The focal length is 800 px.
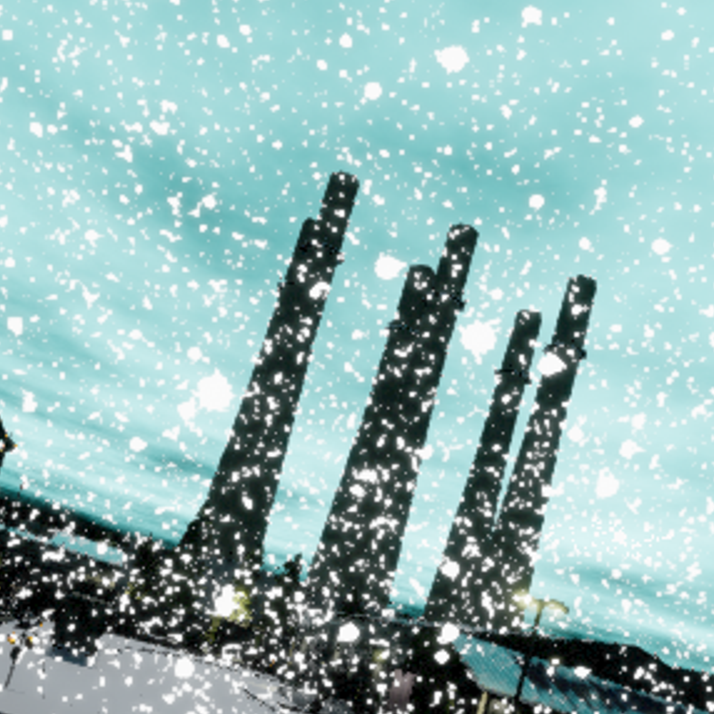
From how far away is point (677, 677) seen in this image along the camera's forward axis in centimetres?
4659

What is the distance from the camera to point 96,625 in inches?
1697

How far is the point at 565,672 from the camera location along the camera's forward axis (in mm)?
43453

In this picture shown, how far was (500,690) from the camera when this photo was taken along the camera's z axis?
36771mm

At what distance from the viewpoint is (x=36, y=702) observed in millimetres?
26444

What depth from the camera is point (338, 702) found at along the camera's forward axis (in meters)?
52.8
